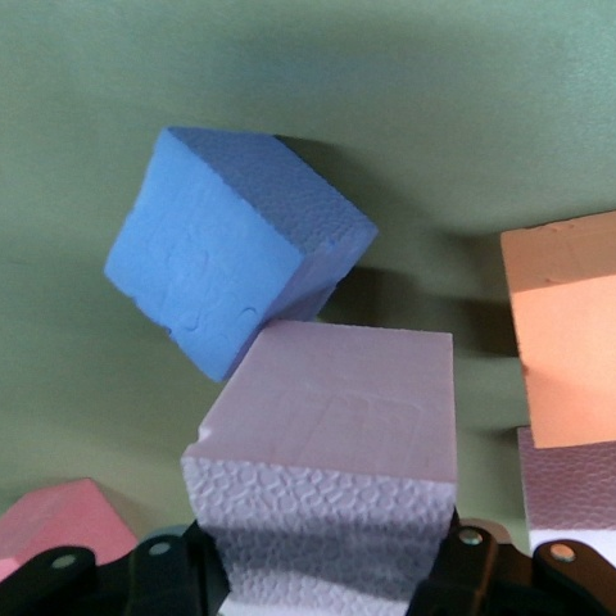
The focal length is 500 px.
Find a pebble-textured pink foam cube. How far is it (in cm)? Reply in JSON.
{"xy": [320, 467], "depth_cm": 10.8}
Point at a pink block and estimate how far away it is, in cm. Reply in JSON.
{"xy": [68, 513], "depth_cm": 29.7}
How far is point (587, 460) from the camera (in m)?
0.207
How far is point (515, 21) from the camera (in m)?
0.163
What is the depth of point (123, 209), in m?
0.223
